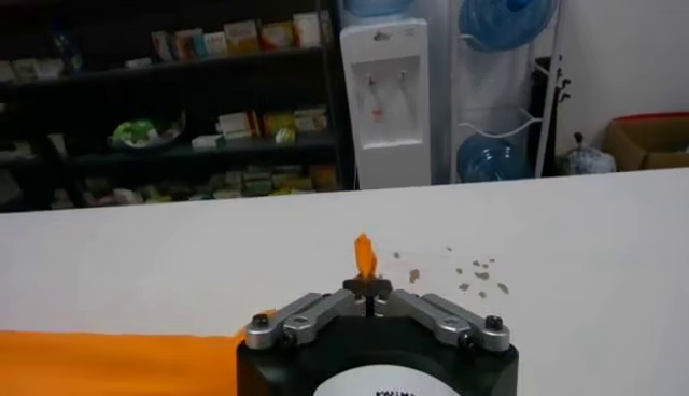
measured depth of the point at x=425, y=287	0.3 meters.
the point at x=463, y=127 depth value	1.6 meters.
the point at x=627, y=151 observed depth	1.4 meters.
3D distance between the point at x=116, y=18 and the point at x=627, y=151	2.3 meters.
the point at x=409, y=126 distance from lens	1.4 meters.
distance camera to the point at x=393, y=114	1.3 meters.
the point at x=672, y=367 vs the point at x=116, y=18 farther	The point at x=116, y=18.
